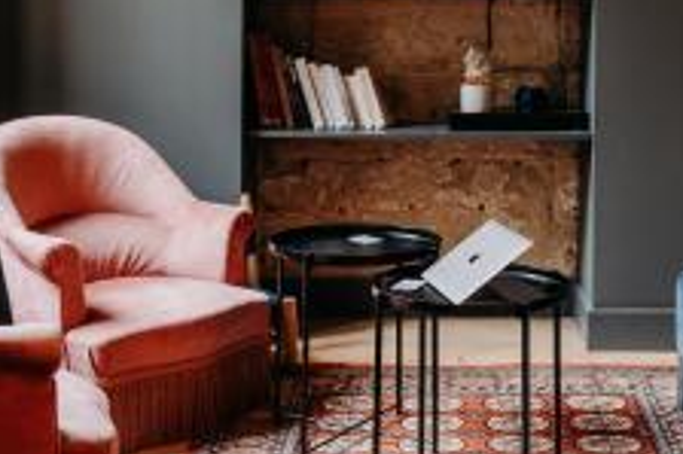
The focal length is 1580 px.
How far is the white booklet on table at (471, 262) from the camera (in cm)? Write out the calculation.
Endpoints: (437, 293), (515, 229)
True span ~ 23.7 cm
Span in pixels = sqrt((515 - 437)**2 + (293 - 229)**2) = 101 px
Distance = focal length * true span / span in pixels = 1580 * 23.7 / 101 = 370.8 cm
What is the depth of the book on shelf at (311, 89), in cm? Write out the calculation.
Endpoints: (300, 56), (317, 130)
True span ~ 26.5 cm
Span in pixels = sqrt((317 - 300)**2 + (130 - 56)**2) = 76 px
Distance = focal length * true span / span in pixels = 1580 * 26.5 / 76 = 550.9 cm
